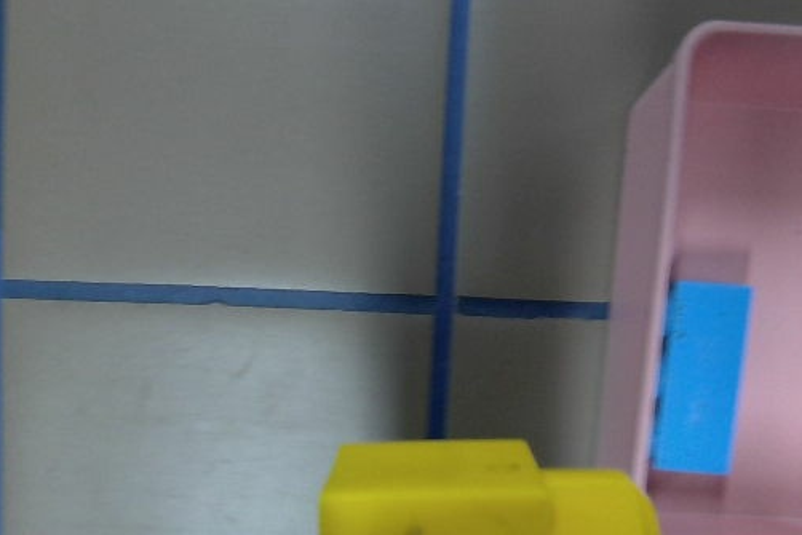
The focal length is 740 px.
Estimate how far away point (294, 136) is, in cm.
39.1
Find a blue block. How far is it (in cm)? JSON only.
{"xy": [706, 317], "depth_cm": 36.5}
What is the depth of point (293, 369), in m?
0.40
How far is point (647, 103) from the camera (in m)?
0.35
